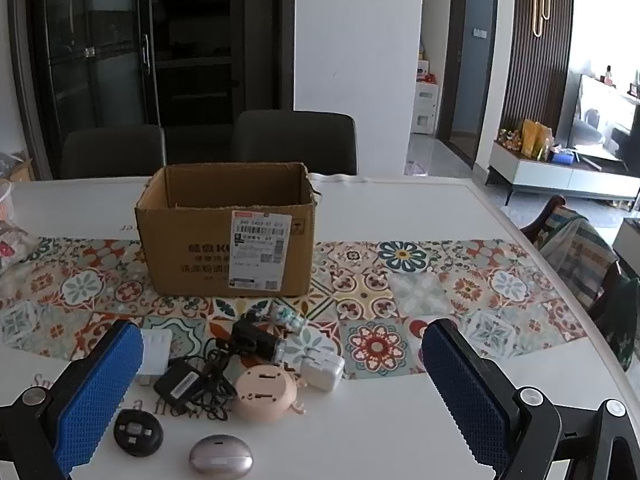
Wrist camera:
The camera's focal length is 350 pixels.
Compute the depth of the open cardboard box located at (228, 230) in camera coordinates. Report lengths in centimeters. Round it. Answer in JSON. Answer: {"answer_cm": 44}
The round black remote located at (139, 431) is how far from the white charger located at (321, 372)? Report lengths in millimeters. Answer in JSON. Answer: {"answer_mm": 208}
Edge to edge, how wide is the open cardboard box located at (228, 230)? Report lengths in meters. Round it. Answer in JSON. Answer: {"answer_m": 0.23}
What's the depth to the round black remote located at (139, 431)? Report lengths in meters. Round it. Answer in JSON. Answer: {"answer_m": 0.29}
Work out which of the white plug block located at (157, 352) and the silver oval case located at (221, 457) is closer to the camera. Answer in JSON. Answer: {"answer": "silver oval case"}
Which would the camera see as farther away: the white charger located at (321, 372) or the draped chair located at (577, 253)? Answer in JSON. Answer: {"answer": "draped chair"}
